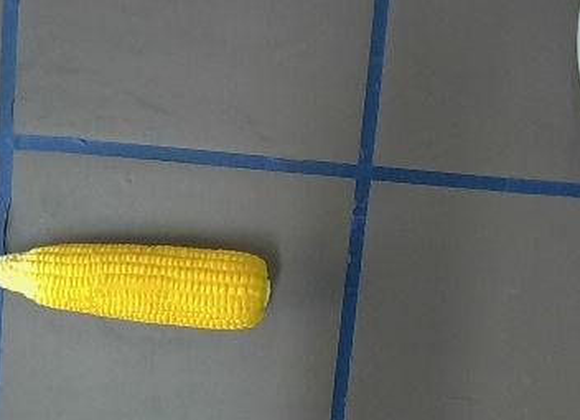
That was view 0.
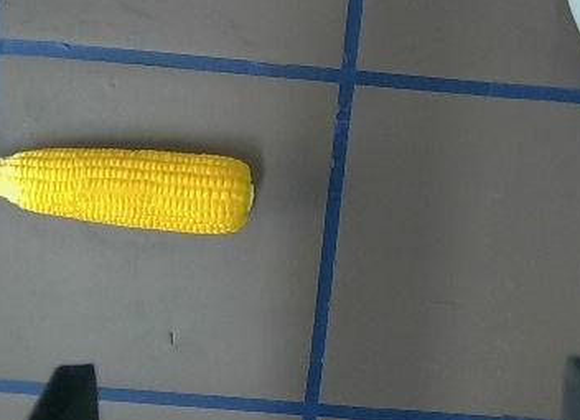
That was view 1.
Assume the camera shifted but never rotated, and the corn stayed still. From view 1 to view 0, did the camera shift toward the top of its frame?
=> Yes
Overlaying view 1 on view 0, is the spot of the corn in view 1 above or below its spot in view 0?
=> Above
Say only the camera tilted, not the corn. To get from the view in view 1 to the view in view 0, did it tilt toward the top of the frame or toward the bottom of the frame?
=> Toward the top of the frame
